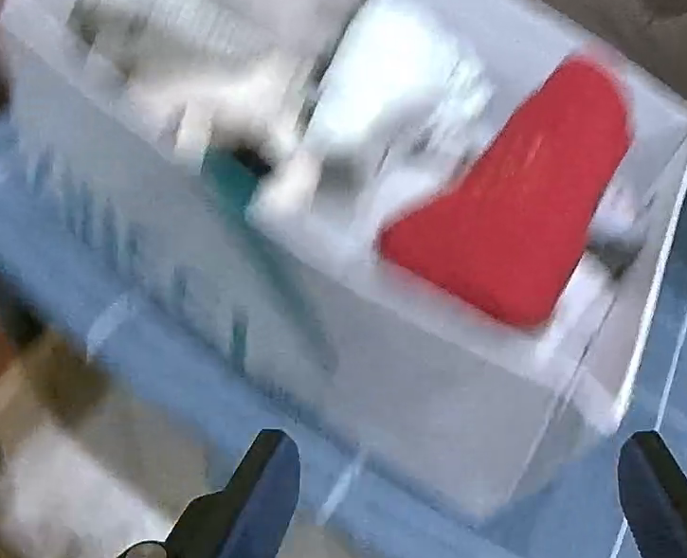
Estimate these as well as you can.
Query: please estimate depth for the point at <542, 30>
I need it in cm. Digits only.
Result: 29.9
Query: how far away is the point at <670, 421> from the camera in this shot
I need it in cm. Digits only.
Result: 28.4
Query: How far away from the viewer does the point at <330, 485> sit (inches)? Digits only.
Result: 9.3
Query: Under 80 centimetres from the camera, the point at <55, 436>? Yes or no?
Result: yes
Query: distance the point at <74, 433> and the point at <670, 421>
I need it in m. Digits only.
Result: 0.439
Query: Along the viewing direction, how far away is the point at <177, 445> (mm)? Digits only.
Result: 451
